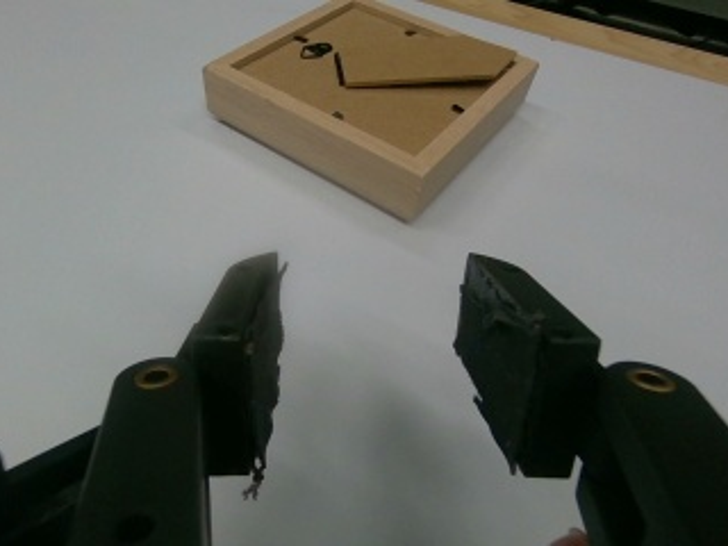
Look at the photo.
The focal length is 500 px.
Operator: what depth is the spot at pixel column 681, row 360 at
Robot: 18.9 cm
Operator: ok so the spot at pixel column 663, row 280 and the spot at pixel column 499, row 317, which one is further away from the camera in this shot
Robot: the spot at pixel column 663, row 280
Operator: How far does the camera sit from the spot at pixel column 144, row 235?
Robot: 19.5 cm
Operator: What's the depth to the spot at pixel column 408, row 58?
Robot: 24.5 cm
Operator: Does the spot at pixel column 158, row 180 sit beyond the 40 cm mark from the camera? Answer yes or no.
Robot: no
